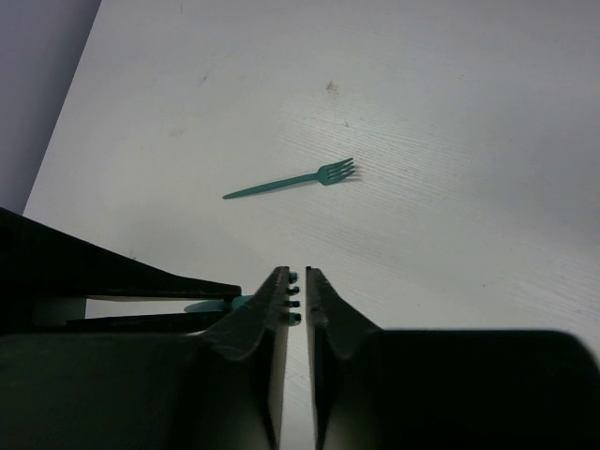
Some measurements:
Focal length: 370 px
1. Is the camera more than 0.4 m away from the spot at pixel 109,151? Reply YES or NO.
YES
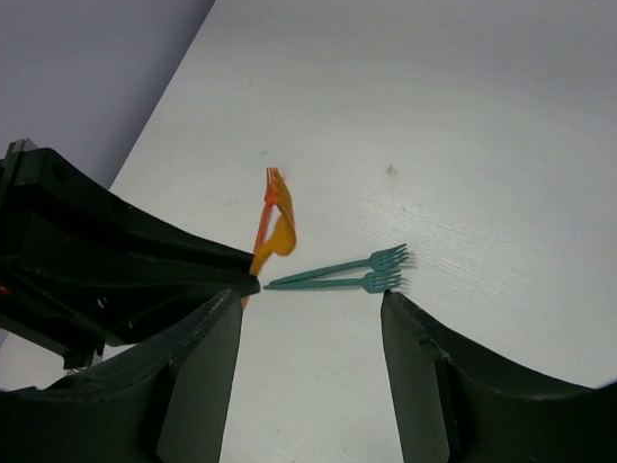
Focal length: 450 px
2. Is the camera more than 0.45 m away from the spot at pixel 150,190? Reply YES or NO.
YES
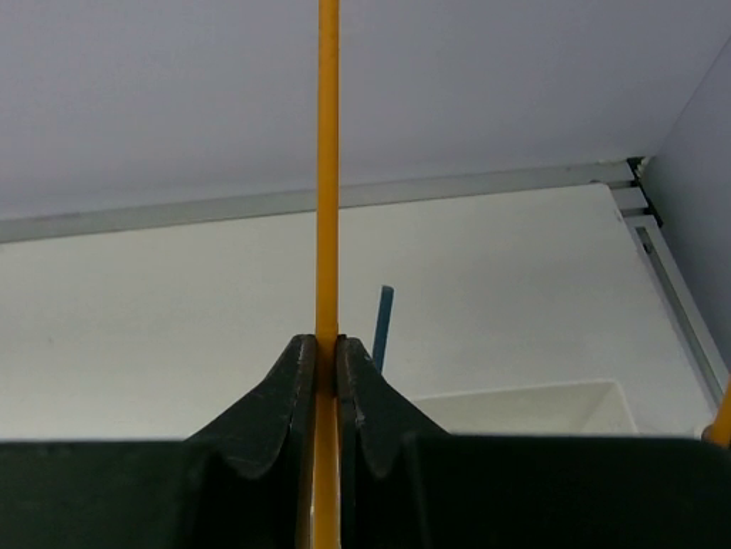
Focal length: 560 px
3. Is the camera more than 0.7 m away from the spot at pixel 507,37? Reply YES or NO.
NO
